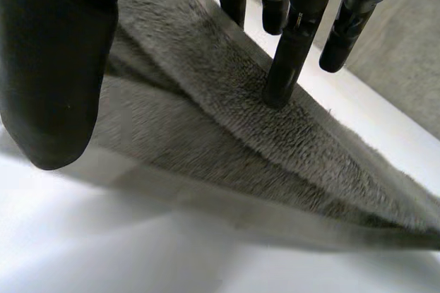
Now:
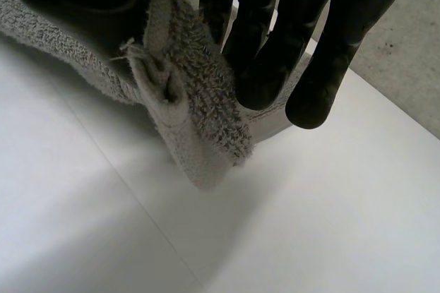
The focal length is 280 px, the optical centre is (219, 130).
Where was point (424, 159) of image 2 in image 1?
out of view
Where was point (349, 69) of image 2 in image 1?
[419, 126]
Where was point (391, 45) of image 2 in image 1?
out of view
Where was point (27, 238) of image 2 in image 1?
out of view
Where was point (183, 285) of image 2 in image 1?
out of view
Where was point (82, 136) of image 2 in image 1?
[178, 233]
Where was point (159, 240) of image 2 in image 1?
out of view
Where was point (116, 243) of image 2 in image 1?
out of view
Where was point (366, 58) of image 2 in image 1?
out of view
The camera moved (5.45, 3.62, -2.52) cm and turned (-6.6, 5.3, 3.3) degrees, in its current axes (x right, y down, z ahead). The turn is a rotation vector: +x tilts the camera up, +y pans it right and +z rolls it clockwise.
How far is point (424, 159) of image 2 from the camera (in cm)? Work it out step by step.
Same point in image 1: out of view, so can't triangulate
Estimated depth ≈ 41.9 cm
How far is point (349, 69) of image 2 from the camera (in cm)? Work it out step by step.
Same point in image 1: (419, 126)
Lens distortion: small
With the camera's turn undone = (419, 126) rotated by (6.6, -5.3, -3.3) degrees = (383, 84)
Disparity in x = 383 - 349 = 34 px
Pixels from centre = 383 - 219 = 164 px
Depth = (focal length · move right - pixels from centre · move ahead) / disparity = (280 · 5.45 - 164 · (-2.52)) / 34 = (1526 - (-413.28)) / 34 = 1939.28 / 34 = 57.0 cm
